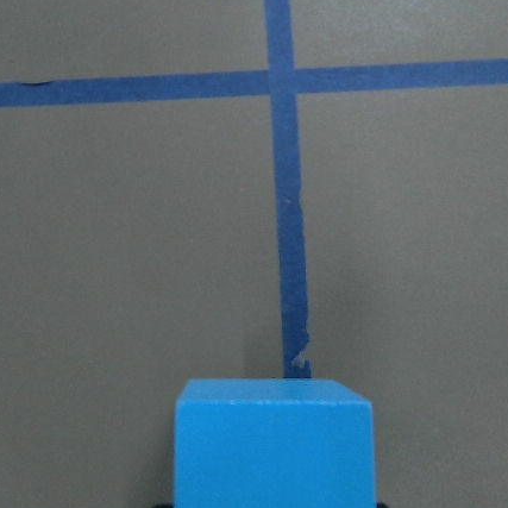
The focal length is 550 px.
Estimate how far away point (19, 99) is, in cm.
21.2
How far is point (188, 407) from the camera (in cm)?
13.2
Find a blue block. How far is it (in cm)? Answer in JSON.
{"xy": [273, 449], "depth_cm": 13.0}
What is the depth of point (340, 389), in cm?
15.2
